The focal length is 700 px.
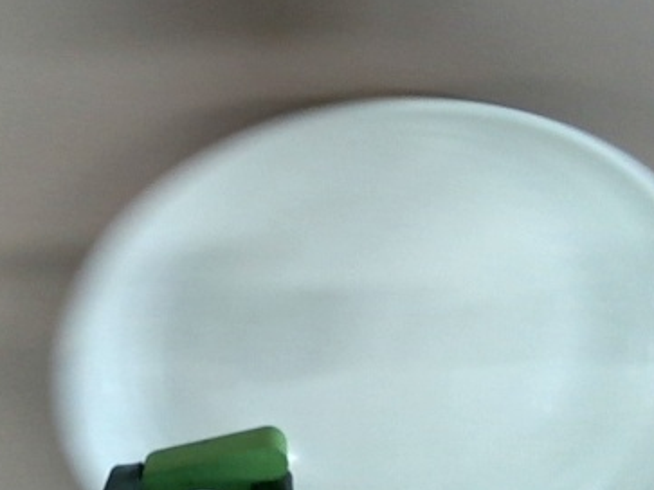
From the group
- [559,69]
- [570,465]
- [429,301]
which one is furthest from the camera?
[570,465]

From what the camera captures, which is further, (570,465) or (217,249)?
(570,465)

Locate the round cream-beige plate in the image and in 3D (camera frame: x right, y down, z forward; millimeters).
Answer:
[535, 272], at (62, 9, 218)

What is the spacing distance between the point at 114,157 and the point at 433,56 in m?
0.093

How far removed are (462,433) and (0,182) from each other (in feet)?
0.561

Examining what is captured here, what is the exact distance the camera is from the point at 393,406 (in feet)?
0.778

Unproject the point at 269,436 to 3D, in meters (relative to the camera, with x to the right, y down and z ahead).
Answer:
(-0.012, 0.040, 0.144)

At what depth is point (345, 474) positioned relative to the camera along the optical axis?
24.9cm

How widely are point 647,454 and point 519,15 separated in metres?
0.145

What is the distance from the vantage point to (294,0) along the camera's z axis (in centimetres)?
18.1

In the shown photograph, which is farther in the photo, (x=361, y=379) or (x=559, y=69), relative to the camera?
(x=361, y=379)

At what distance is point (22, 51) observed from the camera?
181 millimetres

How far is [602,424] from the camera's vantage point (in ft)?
0.785

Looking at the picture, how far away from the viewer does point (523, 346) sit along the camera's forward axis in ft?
0.753

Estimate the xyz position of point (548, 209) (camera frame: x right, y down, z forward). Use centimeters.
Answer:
(6.3, -1.0, 20.7)

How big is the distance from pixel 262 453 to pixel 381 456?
11.6cm

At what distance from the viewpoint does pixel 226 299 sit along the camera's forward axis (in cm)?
21.4

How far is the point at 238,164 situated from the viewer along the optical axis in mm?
186
